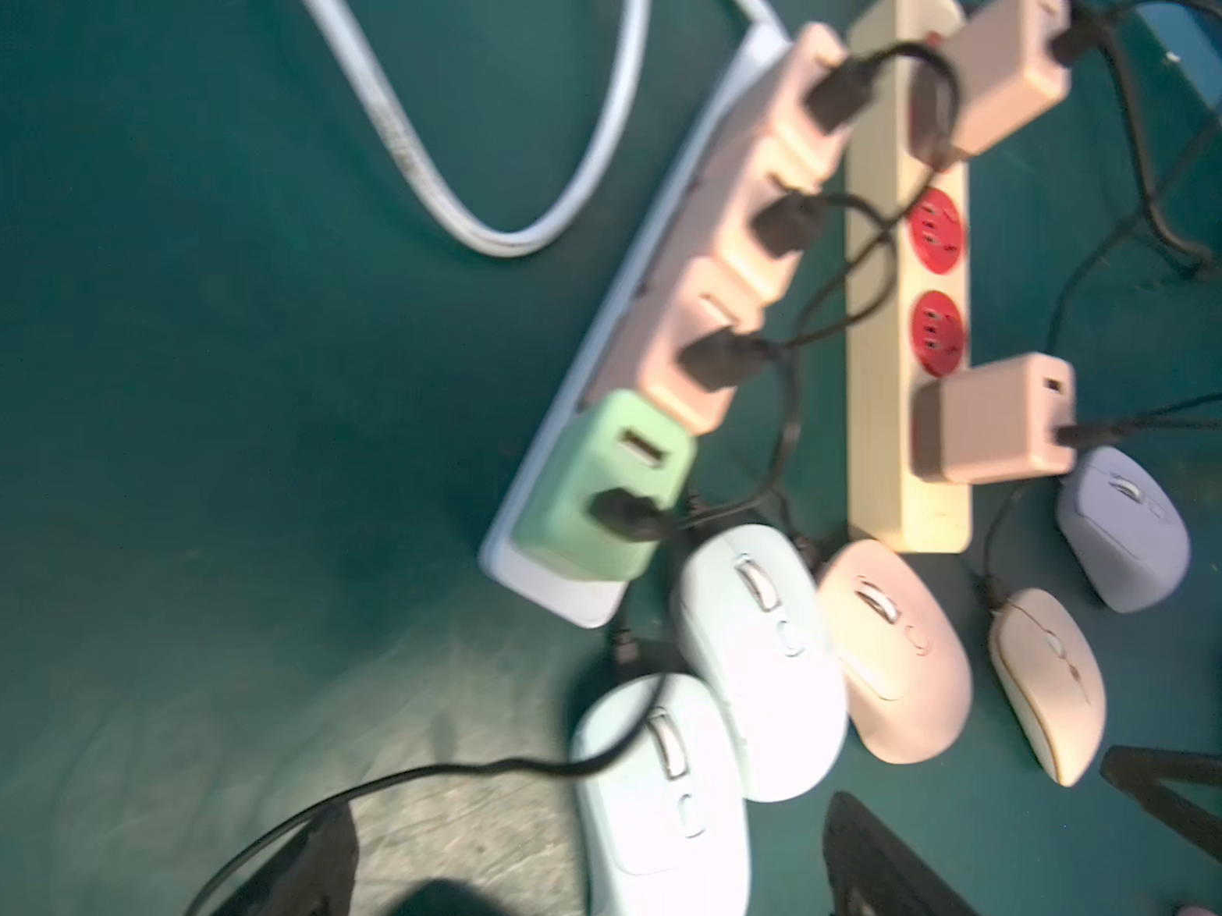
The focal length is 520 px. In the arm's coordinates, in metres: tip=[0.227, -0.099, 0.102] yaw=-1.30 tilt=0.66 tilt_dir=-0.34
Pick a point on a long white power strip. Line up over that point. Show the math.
Long white power strip: at (584, 602)
Where the gripper would land: (478, 680)
Gap right in the image: about 0.028 m
Gap up in the image: about 0.025 m
Image right, in the arm's axes = (cos(yaw), sin(yaw)) = (cos(-1.30), sin(-1.30)) = (0.267, -0.964)
Image up, in the arm's axes = (-sin(yaw), cos(yaw)) = (0.964, 0.267)
Move = gap right * image right + gap up * image up = 0.028 * (0.267, -0.964) + 0.025 * (0.964, 0.267) = (0.032, -0.020) m
New position = tip + move = (0.227, -0.099) + (0.032, -0.020) = (0.259, -0.119) m
Distance to move = sqrt(0.032^2 + (-0.020)^2) = 0.038 m
Lined up before moving (within 0.02 m)? 0.038 >= 0.02, so no
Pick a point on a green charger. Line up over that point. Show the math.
Green charger: at (621, 446)
Where the gripper would land: (478, 680)
Gap right in the image: about 0.018 m
Gap up in the image: about 0.065 m
Image right, in the arm's axes = (cos(yaw), sin(yaw)) = (cos(-1.30), sin(-1.30)) = (0.267, -0.964)
Image up, in the arm's axes = (-sin(yaw), cos(yaw)) = (0.964, 0.267)
Move = gap right * image right + gap up * image up = 0.018 * (0.267, -0.964) + 0.065 * (0.964, 0.267) = (0.067, 0.000) m
New position = tip + move = (0.227, -0.099) + (0.067, 0.000) = (0.294, -0.099) m
Distance to move = sqrt(0.067^2 + 0.000^2) = 0.067 m
Lined up before moving (within 0.02 m)? 0.067 >= 0.02, so no
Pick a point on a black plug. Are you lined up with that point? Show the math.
Black plug: at (725, 359)
Where the gripper would land: (478, 680)
Gap right in the image: about 0.038 m
Gap up in the image: about 0.083 m
Image right, in the arm's axes = (cos(yaw), sin(yaw)) = (cos(-1.30), sin(-1.30)) = (0.267, -0.964)
Image up, in the arm's axes = (-sin(yaw), cos(yaw)) = (0.964, 0.267)
Move = gap right * image right + gap up * image up = 0.038 * (0.267, -0.964) + 0.083 * (0.964, 0.267) = (0.090, -0.014) m
New position = tip + move = (0.227, -0.099) + (0.090, -0.014) = (0.317, -0.113) m
Distance to move = sqrt(0.090^2 + (-0.014)^2) = 0.091 m
Lined up (within 0.02 m)? 0.091 >= 0.02, so no
